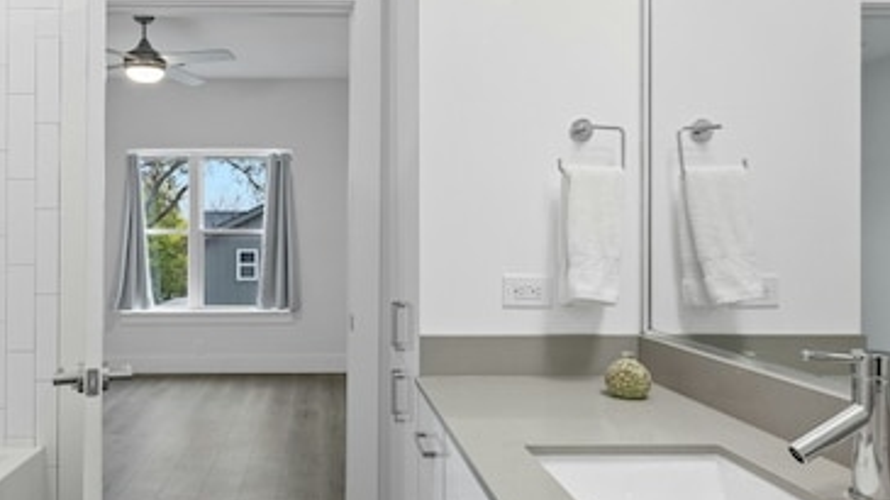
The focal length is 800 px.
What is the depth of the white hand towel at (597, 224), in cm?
186.2
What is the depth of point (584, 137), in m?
1.943
